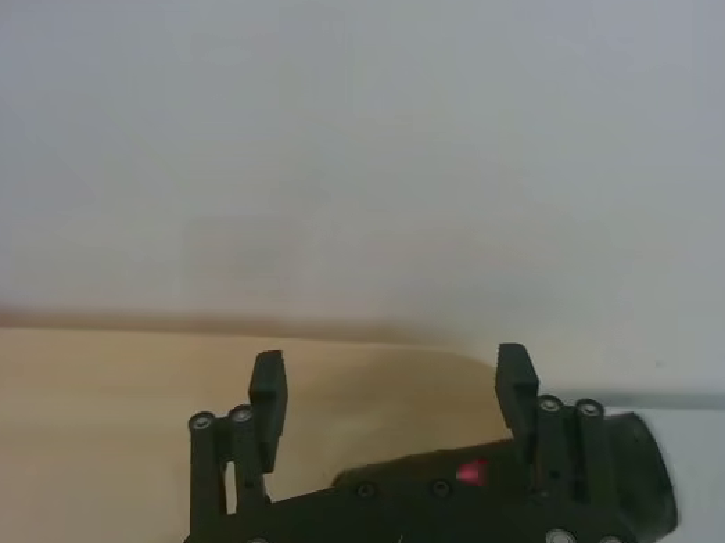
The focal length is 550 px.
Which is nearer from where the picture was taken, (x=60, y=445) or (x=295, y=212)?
(x=295, y=212)

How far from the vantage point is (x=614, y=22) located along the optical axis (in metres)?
0.164

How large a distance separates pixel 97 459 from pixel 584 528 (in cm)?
29.8

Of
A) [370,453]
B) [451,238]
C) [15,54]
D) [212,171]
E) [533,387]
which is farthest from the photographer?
[370,453]

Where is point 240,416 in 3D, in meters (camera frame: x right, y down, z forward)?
(-0.034, 0.040, 0.153)

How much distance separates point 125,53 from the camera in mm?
181

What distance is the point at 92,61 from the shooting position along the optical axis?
184mm

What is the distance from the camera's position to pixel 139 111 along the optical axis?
0.201 metres

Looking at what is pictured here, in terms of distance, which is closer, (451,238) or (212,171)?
(212,171)

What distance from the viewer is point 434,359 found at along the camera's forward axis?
29.8 cm

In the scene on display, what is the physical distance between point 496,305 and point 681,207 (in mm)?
105

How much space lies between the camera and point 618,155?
0.208m

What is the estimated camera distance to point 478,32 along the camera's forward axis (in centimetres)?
17.0

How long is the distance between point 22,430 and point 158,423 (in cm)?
7.8

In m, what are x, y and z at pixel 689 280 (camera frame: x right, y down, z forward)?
(0.167, 0.005, 0.274)

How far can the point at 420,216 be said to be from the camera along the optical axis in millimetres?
245

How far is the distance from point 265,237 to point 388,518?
0.558ft

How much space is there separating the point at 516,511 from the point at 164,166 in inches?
7.26

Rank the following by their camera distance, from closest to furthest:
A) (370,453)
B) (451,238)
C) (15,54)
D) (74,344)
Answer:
(15,54) < (451,238) < (74,344) < (370,453)

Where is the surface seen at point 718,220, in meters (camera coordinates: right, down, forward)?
(0.157, -0.022, 0.236)

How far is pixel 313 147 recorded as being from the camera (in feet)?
0.700

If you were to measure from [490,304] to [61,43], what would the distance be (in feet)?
0.748
